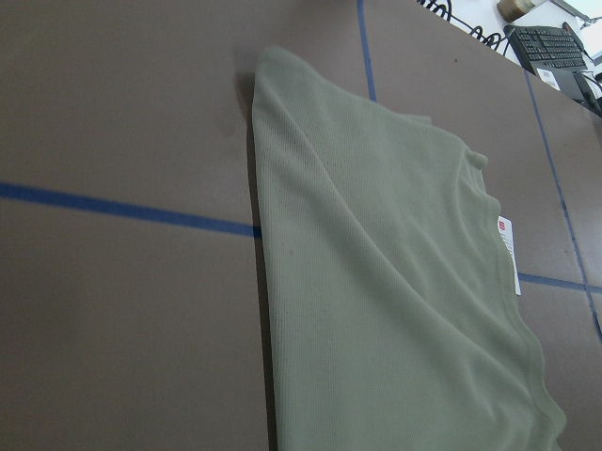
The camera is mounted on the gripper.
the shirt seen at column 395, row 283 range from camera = 15 inches
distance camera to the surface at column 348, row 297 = 14 inches
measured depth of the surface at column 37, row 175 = 10 inches
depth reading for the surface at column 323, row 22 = 19 inches
